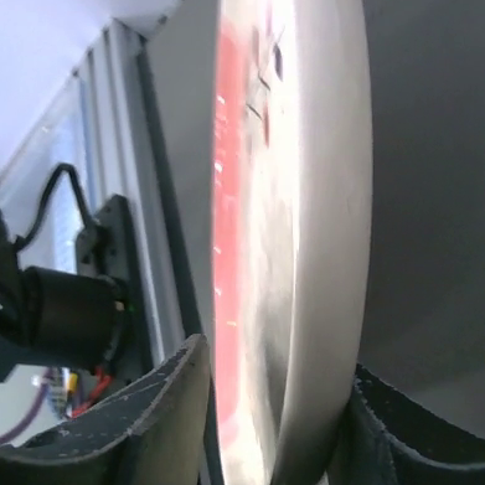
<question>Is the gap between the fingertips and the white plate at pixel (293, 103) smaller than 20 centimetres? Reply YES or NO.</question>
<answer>YES.</answer>
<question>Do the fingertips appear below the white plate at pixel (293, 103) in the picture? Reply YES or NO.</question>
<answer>YES.</answer>
